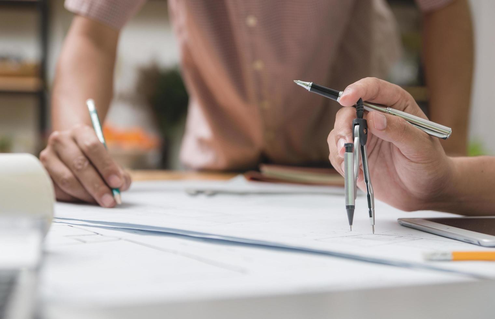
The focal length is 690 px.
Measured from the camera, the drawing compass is 0.564 m away.
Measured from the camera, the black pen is 0.589 m away.
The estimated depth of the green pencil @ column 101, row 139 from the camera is 0.777 m.
